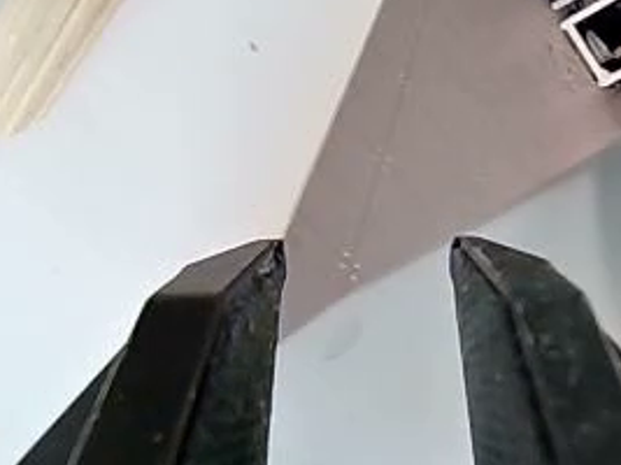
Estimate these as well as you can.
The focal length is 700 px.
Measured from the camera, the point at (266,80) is 0.496 m away.
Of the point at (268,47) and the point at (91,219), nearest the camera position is the point at (91,219).
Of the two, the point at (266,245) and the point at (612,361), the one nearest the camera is the point at (612,361).
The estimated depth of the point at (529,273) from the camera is 0.079 m.
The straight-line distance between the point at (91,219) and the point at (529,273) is 0.301 m.
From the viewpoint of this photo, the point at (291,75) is 0.522 m away.
